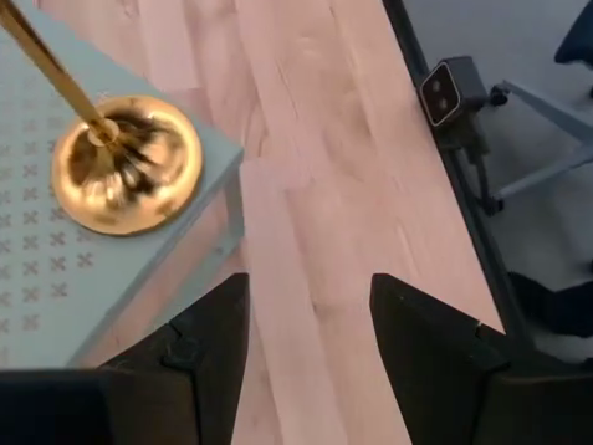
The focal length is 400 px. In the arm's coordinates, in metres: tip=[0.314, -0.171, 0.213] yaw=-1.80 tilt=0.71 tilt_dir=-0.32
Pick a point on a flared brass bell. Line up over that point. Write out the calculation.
Flared brass bell: pixel (126, 173)
Where the gripper would land: (270, 347)
Gap right in the picture ≈ -0.071 m
Gap up in the picture ≈ 0.061 m
Picture right, in the arm's axes = (cos(yaw), sin(yaw)) = (cos(-1.80), sin(-1.80)) = (-0.227, -0.974)
Picture up, in the arm's axes = (-sin(yaw), cos(yaw)) = (0.974, -0.227)
Move = gap right × picture right + gap up × picture up = -0.071 × (-0.227, -0.974) + 0.061 × (0.974, -0.227) = (0.076, 0.055) m
New position = tip + move = (0.314, -0.171) + (0.076, 0.055) = (0.390, -0.116) m
Distance to move = √(0.076² + 0.055²) = 0.094 m
Lined up before the move (within 0.02 m)? 0.094 ≥ 0.02, so no
